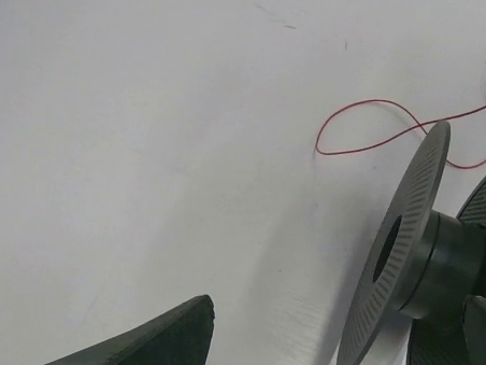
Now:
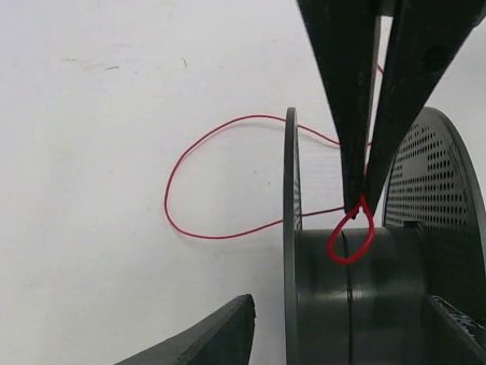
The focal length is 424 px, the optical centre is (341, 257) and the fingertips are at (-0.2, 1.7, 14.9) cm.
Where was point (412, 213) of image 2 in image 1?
[483, 222]
